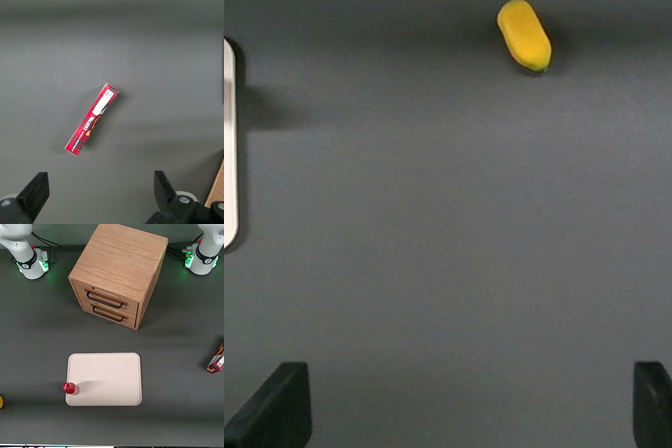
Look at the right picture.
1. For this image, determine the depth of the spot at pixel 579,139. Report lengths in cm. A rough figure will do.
65 cm or so.
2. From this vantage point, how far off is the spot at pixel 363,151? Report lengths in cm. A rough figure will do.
Close to 67 cm.
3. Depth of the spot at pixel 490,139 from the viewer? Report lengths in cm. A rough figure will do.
Roughly 66 cm.
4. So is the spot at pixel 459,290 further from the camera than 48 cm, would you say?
yes
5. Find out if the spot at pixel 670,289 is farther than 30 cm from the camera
yes
